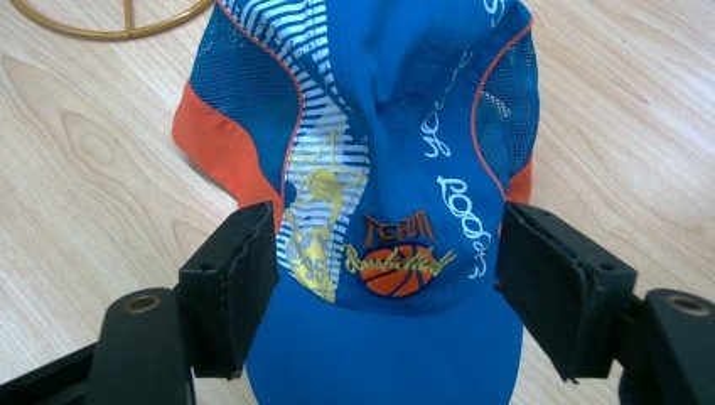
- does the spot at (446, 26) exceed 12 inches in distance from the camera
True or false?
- false
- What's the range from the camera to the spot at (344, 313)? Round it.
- roughly 6 inches
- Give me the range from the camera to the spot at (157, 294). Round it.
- roughly 3 inches
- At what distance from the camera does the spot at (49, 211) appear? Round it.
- roughly 8 inches
